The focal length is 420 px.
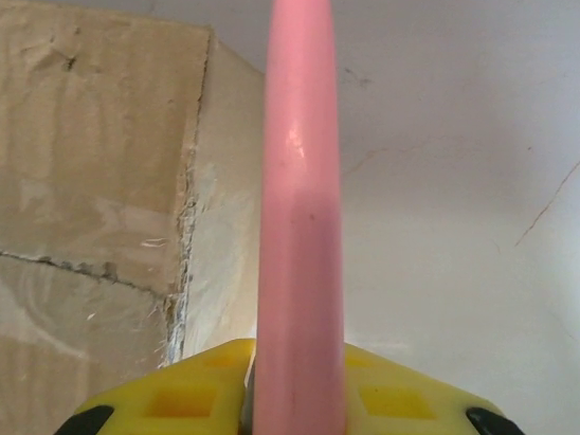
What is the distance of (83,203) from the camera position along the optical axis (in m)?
0.10

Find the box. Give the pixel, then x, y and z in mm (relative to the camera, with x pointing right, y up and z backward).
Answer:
(65, 170), at (-57, 12, -104)

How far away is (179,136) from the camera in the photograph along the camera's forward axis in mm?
100

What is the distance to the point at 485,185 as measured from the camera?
24.3 cm

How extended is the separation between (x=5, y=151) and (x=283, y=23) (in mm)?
83

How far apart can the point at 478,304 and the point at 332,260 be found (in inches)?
8.95

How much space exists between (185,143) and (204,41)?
0.079ft

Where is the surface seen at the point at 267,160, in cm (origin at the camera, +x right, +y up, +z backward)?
(-0.4, 0.9, -6.6)

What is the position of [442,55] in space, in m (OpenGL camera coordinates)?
(0.087, 0.092, -0.235)

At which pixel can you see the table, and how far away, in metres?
[475,118], 0.238 metres

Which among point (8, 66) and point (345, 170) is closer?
point (8, 66)

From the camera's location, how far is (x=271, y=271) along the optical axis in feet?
0.20

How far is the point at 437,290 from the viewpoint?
258mm

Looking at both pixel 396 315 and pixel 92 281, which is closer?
pixel 92 281

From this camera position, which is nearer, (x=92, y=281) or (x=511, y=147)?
(x=92, y=281)

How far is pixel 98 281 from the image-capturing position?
0.11 metres

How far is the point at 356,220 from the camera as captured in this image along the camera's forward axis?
0.845 feet

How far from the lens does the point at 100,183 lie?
10.3cm

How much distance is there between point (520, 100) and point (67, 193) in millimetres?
234
